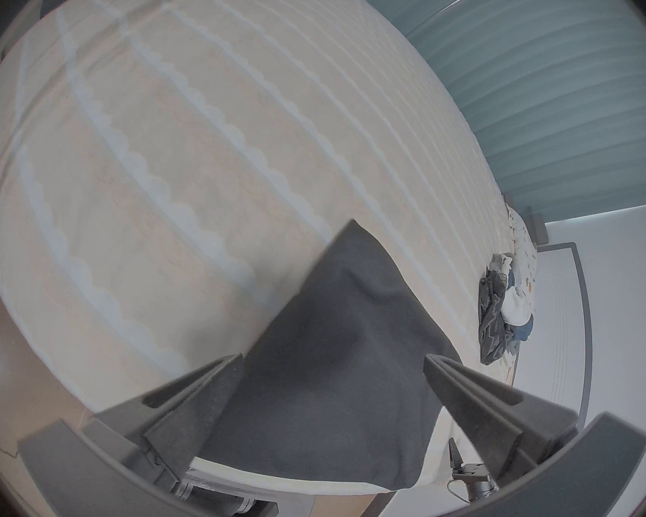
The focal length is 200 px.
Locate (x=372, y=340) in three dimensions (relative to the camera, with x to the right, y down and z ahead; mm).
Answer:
(45, 75, 168)

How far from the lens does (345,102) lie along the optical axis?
22.5cm

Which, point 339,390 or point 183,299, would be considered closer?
point 183,299

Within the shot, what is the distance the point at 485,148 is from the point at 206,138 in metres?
1.670

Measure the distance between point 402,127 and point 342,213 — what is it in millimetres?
249

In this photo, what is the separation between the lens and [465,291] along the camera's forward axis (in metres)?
0.343

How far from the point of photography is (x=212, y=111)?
133mm

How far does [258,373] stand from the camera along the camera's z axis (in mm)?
116

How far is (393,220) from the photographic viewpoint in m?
0.235

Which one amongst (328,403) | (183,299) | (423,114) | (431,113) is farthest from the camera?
(431,113)

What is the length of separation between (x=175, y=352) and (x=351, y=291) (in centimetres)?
13.8

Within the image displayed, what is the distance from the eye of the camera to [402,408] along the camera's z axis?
182 millimetres

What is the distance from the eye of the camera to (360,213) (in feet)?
0.675

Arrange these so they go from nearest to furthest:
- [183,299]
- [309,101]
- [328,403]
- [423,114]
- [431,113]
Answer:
[183,299] → [328,403] → [309,101] → [423,114] → [431,113]

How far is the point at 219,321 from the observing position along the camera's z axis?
0.397 ft

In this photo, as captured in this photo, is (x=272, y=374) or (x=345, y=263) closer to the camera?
(x=272, y=374)

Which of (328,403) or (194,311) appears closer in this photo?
(194,311)

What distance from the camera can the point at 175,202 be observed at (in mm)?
115

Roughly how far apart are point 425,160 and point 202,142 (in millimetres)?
360

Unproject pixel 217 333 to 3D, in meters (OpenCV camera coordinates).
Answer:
(-0.072, 0.050, 0.119)

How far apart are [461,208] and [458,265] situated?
155mm

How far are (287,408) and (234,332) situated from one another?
0.068 m

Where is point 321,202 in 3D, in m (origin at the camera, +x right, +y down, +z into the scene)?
(-0.002, -0.053, 0.181)
